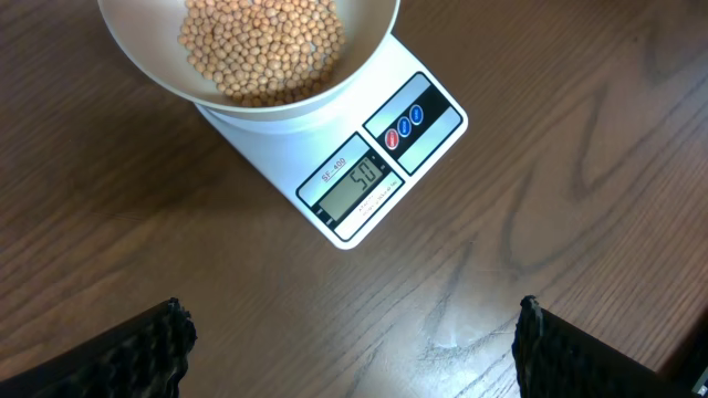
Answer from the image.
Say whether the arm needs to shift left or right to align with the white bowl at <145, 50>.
Left, no doubt.
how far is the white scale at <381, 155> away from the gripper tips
Estimated at 7.8 inches.
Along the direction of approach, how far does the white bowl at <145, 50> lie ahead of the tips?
The white bowl at <145, 50> is 5.9 inches ahead.
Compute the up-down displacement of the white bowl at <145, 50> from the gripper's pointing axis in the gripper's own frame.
The white bowl at <145, 50> is 2.3 inches up.
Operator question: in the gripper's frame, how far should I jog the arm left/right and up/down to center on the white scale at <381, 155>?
You'd move 0.7 inches right and 0.8 inches down.
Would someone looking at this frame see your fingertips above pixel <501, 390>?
Yes.
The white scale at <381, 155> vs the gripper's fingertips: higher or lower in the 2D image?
The white scale at <381, 155> is higher in the 2D image.
